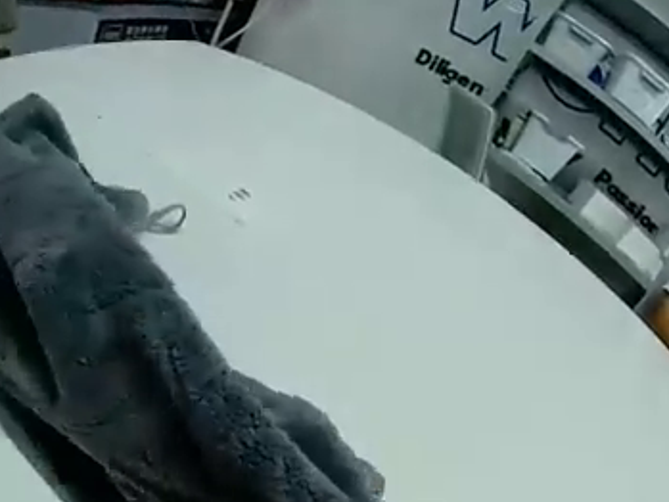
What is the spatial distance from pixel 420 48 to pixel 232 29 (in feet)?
3.899

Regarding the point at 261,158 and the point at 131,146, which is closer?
the point at 131,146

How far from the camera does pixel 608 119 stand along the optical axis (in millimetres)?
1885

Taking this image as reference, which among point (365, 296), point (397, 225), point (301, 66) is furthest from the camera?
point (301, 66)

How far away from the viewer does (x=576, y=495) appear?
0.221 metres

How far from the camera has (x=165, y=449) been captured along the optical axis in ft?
0.347

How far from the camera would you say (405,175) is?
1.995 ft

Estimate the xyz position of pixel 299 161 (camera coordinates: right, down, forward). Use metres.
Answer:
(-0.042, -0.109, 0.482)

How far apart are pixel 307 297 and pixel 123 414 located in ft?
0.577

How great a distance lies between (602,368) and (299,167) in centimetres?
44.1

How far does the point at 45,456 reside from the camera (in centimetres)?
11.5

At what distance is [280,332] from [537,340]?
0.284m

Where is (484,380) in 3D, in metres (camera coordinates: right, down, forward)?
(0.117, 0.097, 0.286)

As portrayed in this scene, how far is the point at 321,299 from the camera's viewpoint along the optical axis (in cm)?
28.5

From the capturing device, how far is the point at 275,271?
292mm

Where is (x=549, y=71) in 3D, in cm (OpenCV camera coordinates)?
(118.3, -112.3, 195.2)

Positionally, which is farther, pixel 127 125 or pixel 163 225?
pixel 127 125

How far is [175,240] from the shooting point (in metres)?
0.277

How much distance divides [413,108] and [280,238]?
231.3 cm

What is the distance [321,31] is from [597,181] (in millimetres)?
1916

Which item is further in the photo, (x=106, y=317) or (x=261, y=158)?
(x=261, y=158)

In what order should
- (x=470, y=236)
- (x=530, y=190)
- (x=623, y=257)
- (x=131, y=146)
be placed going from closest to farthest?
(x=131, y=146) → (x=470, y=236) → (x=623, y=257) → (x=530, y=190)

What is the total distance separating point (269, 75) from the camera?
0.855m
